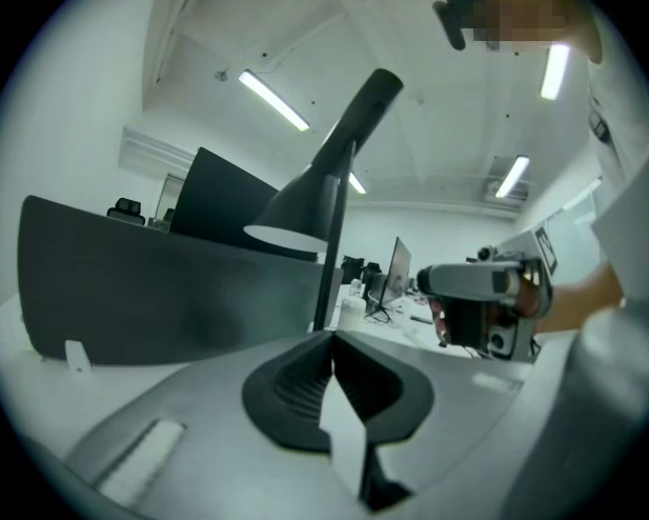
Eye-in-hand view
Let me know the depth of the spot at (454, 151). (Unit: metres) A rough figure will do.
The spot at (454, 151) has a depth from the camera of 2.1 meters.
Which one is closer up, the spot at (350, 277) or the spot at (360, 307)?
Out of the spot at (350, 277) and the spot at (360, 307), closest to the camera is the spot at (360, 307).
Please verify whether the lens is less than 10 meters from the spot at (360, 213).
yes
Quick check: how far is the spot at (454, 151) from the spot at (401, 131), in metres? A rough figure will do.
The estimated distance from the spot at (401, 131) to the spot at (454, 151) is 1.1 meters.
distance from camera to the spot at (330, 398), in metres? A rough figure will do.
The camera sees the spot at (330, 398) at a depth of 0.3 meters.
